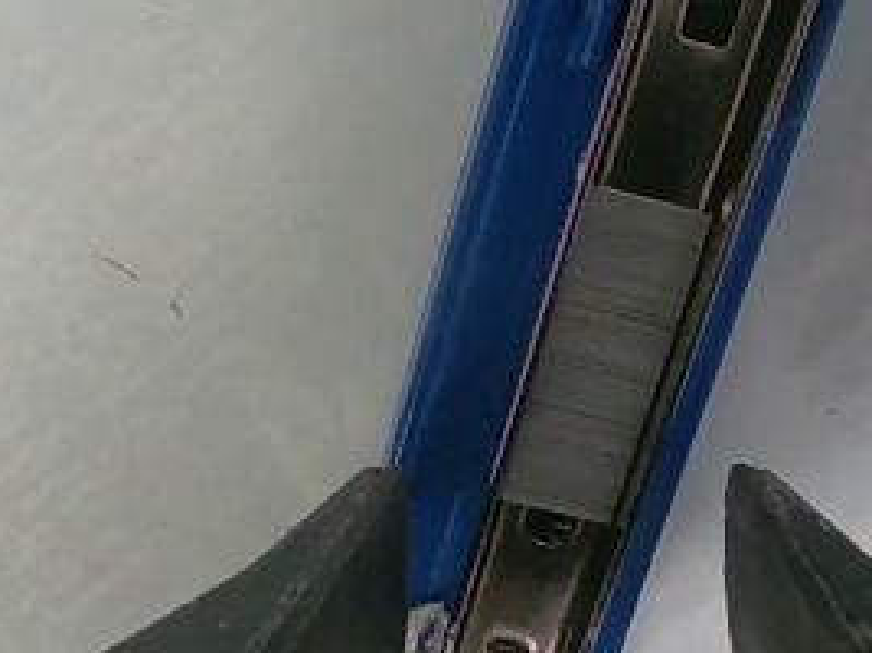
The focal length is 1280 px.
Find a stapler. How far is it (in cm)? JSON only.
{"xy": [533, 112], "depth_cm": 12.3}
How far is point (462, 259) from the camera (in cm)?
13.5
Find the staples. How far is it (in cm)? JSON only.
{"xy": [609, 357], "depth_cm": 13.0}
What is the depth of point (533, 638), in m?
0.14
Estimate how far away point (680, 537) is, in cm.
17.0
